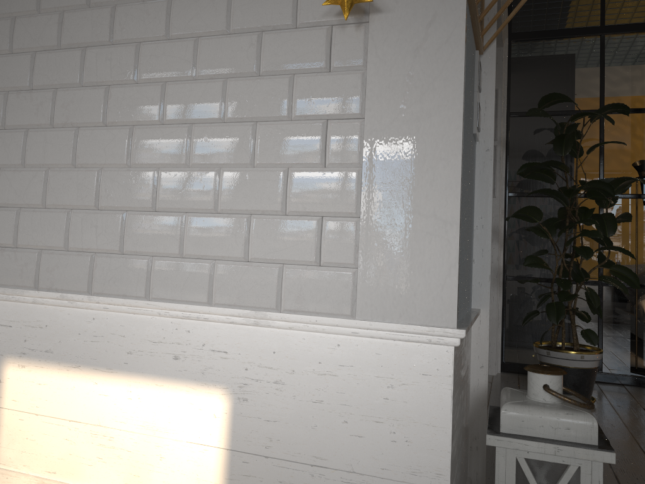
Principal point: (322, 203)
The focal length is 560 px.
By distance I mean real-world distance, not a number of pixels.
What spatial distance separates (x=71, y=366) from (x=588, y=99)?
3.55 meters

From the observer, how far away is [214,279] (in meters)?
1.43

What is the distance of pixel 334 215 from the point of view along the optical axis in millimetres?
1345

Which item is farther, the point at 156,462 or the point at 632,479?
the point at 632,479

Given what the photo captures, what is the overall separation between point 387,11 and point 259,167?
495 millimetres

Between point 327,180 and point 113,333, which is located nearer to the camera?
point 327,180

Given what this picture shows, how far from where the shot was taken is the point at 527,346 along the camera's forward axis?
376 centimetres

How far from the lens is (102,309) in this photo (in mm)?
1542

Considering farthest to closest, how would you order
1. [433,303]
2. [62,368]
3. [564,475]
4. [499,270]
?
[499,270] → [62,368] → [564,475] → [433,303]

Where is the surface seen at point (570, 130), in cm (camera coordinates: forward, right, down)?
(333, 148, -44)

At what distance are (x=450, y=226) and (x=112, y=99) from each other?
101 cm

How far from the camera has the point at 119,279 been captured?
152cm

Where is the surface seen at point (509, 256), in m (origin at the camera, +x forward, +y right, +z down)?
(3.86, 1.29, 0.36)

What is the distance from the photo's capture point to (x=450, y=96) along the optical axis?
4.19 feet

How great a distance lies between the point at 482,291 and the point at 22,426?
4.70ft

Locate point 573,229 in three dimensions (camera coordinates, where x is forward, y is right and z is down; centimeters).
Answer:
(346, 156, 16)

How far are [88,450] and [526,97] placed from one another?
3.48m

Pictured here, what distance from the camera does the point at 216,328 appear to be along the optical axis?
144cm

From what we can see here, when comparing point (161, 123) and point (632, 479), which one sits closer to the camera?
point (161, 123)

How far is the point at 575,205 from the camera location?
11.4 ft

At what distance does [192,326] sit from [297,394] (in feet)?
1.09

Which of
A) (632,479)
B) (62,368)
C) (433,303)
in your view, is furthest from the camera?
(632,479)

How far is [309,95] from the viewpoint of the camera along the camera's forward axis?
4.56 feet
